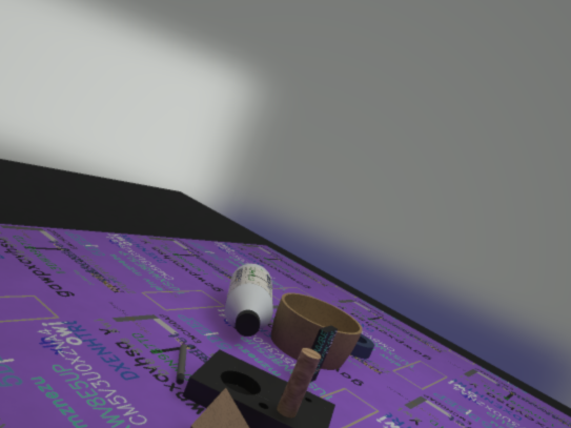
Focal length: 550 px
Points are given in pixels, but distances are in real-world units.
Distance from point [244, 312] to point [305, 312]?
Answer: 16 centimetres.
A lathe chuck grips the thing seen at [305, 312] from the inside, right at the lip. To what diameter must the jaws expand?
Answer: 11 centimetres.
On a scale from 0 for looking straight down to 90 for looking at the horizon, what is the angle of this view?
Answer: 82°.
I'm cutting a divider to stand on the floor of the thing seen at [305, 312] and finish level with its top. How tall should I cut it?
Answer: 5 centimetres.
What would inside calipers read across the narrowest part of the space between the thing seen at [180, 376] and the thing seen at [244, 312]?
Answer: 7 centimetres.
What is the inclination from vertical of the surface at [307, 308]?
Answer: 3°.
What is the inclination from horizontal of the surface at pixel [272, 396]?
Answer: 1°.
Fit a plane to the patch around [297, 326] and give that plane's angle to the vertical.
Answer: 2°.
